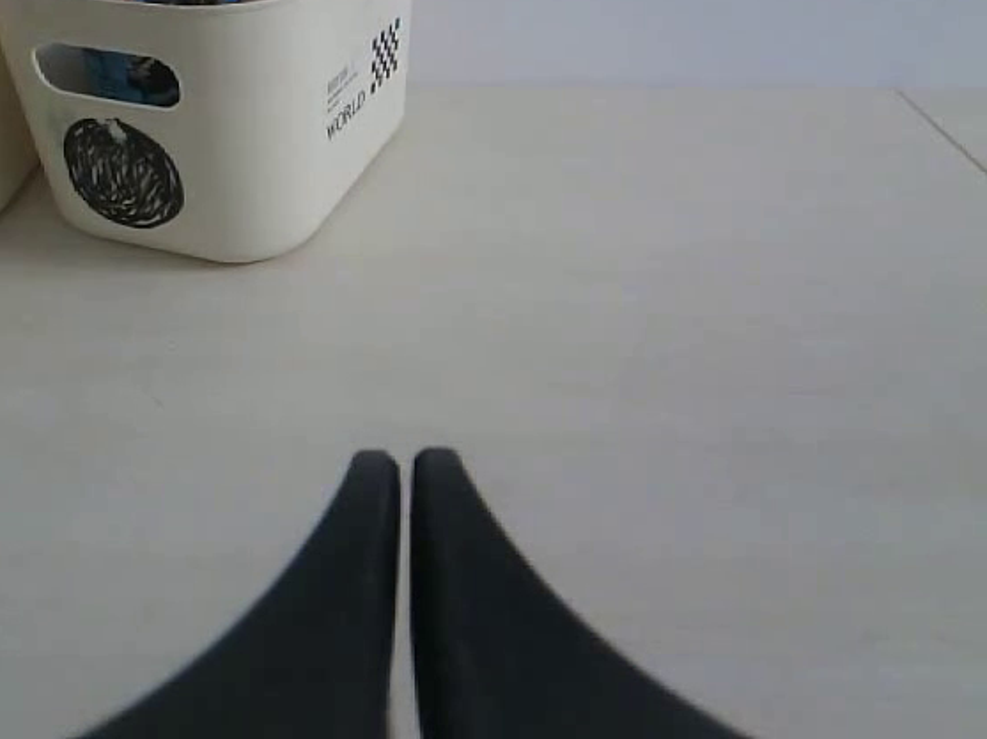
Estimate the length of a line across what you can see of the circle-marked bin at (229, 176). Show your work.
True size ≈ 23.0 cm
Opposite edges: (15, 75), (404, 75)
Size in pixels = 404 − 15 = 389 px
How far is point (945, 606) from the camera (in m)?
0.304
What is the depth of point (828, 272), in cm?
46.6
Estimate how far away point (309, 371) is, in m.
0.399
